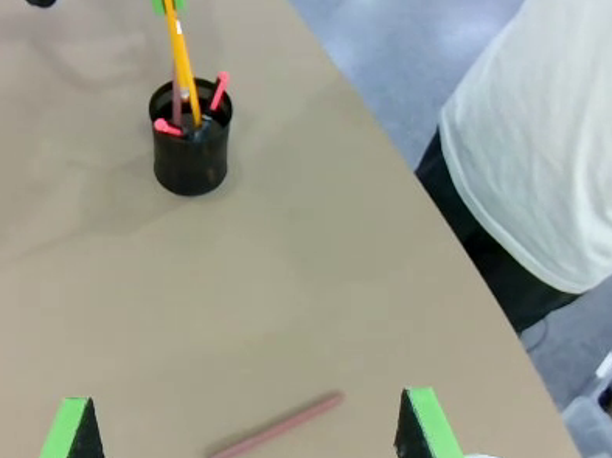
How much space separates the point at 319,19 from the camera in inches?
85.77

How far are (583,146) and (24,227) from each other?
615 mm

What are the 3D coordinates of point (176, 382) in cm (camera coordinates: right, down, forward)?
(-11.9, 14.2, 50.0)

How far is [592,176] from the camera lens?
58.7 centimetres

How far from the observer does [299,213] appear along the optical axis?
0.611 m

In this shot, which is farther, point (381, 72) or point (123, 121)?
point (381, 72)

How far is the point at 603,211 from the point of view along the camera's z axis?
602 mm

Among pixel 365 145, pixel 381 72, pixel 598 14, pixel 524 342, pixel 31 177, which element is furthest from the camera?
pixel 381 72

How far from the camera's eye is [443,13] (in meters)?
2.351

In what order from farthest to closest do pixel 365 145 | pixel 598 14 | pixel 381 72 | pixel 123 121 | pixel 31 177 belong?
pixel 381 72 > pixel 365 145 > pixel 123 121 > pixel 31 177 > pixel 598 14

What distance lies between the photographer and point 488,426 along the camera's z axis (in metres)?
0.531

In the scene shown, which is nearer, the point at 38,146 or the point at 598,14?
the point at 598,14

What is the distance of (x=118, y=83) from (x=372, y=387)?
0.464 metres

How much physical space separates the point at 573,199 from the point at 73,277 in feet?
1.841

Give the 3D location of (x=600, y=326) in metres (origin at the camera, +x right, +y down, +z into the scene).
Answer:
(0.999, 0.314, 1.709)

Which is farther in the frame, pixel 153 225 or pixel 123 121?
pixel 123 121

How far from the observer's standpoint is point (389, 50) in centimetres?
215.2

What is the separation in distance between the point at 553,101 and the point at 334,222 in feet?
0.947

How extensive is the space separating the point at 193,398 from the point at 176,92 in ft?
0.969

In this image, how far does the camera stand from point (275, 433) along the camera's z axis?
0.490m

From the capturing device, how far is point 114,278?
53.7 cm

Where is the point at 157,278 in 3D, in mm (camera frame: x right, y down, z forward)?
(-147, 49, 546)

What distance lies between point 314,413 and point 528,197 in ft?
1.269
